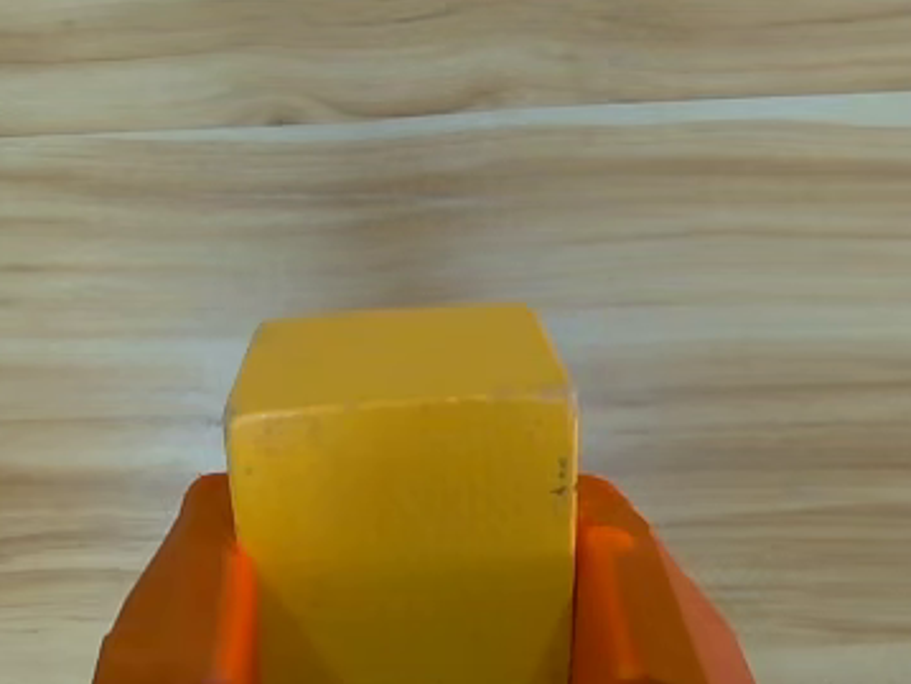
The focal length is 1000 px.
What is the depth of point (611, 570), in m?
0.118
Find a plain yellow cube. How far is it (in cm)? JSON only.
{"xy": [400, 441], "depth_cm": 11.5}
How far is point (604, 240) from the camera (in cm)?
27.1
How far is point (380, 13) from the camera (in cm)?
25.9
